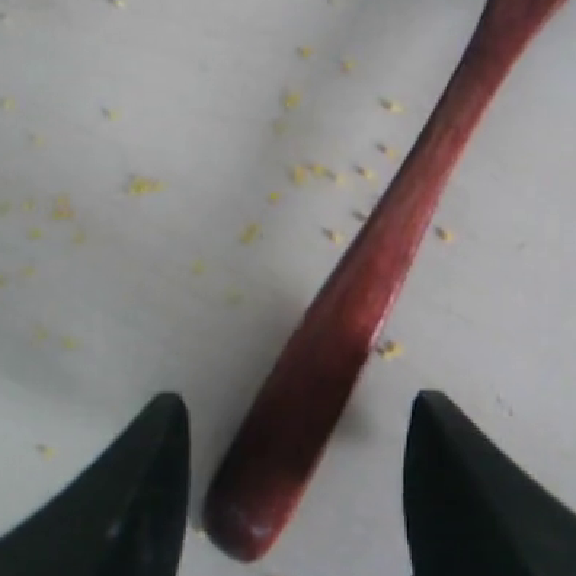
Pointing the fingers straight at the wooden spoon calls for a shift of 0.7 cm to the left and 1.1 cm down.
